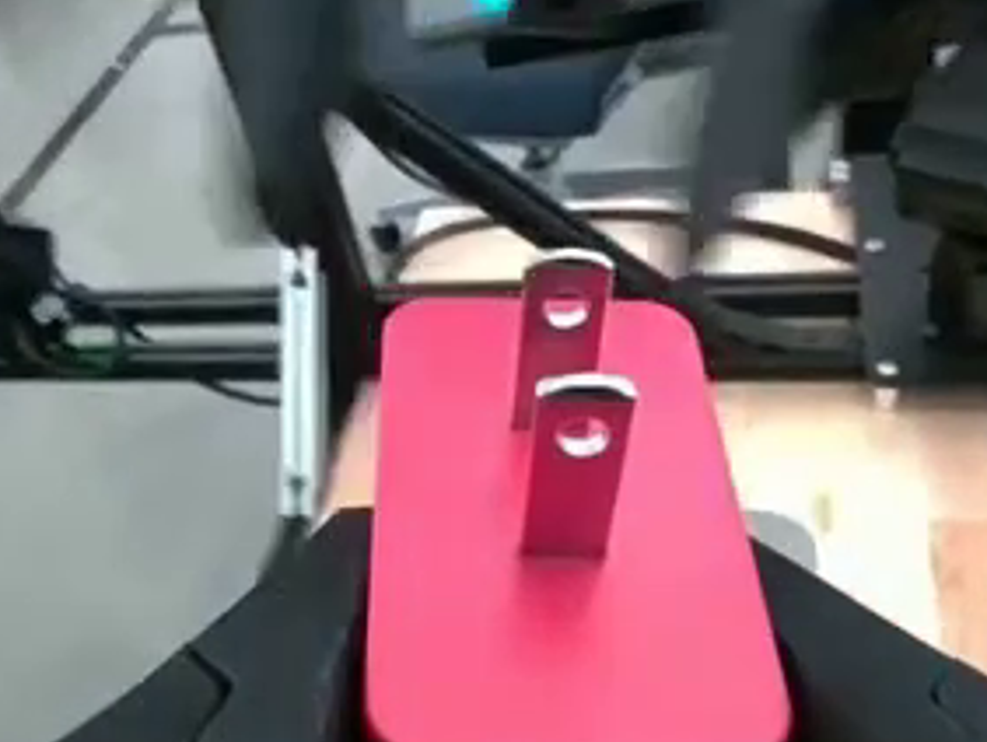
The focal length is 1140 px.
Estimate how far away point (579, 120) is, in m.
1.602
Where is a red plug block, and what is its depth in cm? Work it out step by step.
Location: (554, 589)
Opposite edges: (369, 623), (768, 623)
Span in the image = 768 - 369 = 399 px
Physical span ≈ 2.9 cm
Depth = focal length × physical span / span in the image = 1140 × 2.9 / 399 = 8.3 cm
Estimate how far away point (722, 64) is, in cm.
14.1
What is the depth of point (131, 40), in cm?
338.2
